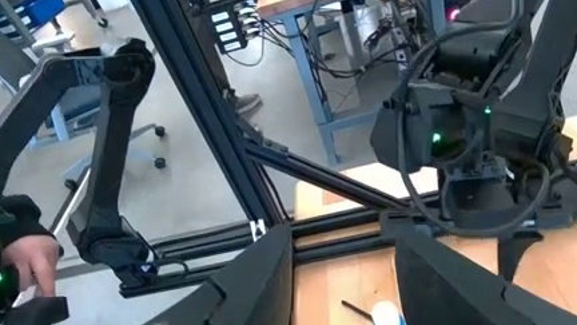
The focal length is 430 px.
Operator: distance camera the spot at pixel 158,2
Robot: 0.42 meters.
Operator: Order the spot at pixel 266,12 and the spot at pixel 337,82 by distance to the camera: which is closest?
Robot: The spot at pixel 266,12.
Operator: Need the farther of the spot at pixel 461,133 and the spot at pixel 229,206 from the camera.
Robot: The spot at pixel 229,206.
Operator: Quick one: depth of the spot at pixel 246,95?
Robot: 2.77 meters.
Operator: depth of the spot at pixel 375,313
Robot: 0.44 meters.
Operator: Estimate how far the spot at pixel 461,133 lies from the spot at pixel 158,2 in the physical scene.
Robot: 0.31 meters.
